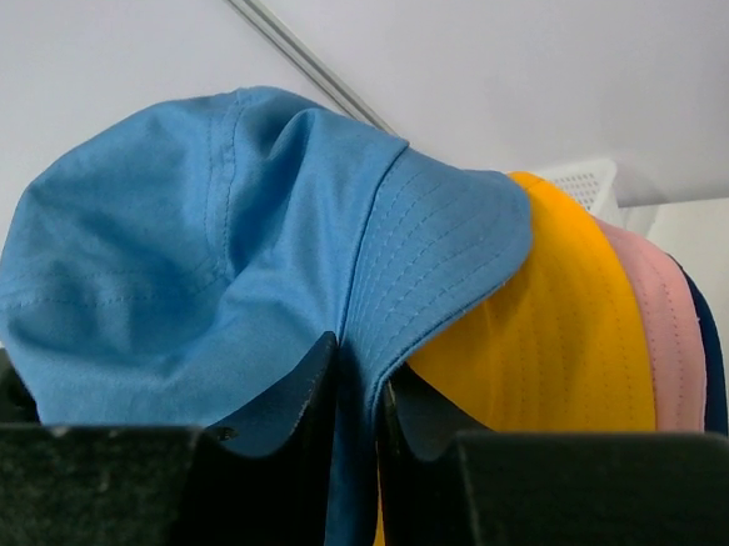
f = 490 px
Depth of the spot at pixel [156, 355] from the viewer? Answer: ~6.6 inches
Who's farther from the camera here, the pink hat near [662, 344] or the spot at pixel [700, 115]? Answer: the spot at pixel [700, 115]
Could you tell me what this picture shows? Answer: Dark gripper fingers are close around the brim of a blue fabric cap, with yellow, pink and navy pieces stacked behind it against a pale background.
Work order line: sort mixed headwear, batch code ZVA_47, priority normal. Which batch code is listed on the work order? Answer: Batch code ZVA_47
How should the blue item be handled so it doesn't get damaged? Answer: Grip it gently by its stitched brim and avoid crushing the soft crown.
Does the spot at pixel [590, 367] or the spot at pixel [663, 35] sit farther from the camera? Answer: the spot at pixel [663, 35]
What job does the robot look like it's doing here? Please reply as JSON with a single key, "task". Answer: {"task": "handling fabric caps with a gripper"}
Which would the camera see as farther away: the spot at pixel [514, 381] or the spot at pixel [688, 89]? Answer: the spot at pixel [688, 89]
